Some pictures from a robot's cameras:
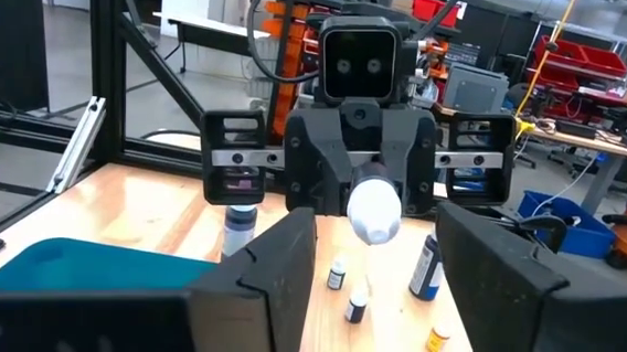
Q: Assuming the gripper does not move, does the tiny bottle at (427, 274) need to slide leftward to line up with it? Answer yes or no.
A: Yes
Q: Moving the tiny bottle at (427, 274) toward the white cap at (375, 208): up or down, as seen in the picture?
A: up
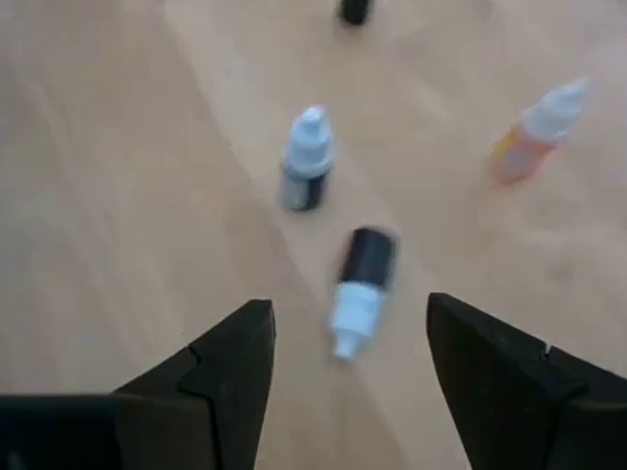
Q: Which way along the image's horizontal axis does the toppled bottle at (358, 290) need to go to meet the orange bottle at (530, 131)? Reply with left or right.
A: right
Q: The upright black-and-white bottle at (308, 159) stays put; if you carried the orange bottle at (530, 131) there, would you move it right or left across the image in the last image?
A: left
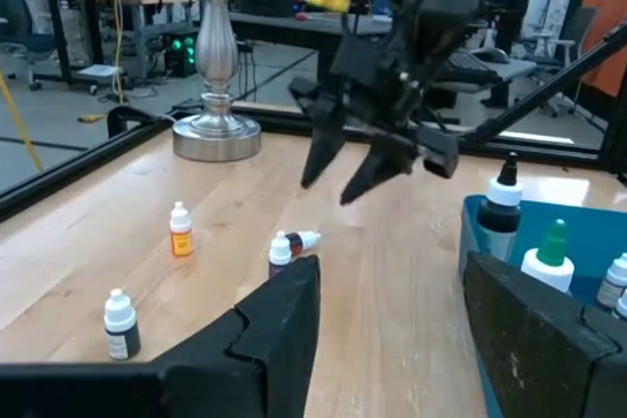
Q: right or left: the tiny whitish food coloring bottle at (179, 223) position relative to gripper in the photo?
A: left
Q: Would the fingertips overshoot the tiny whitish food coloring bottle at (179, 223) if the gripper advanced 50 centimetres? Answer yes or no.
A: Yes
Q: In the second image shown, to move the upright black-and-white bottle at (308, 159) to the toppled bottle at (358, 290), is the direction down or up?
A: down
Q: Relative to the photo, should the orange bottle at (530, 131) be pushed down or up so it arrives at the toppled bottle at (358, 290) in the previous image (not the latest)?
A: down
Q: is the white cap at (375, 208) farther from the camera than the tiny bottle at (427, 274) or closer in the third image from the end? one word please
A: closer
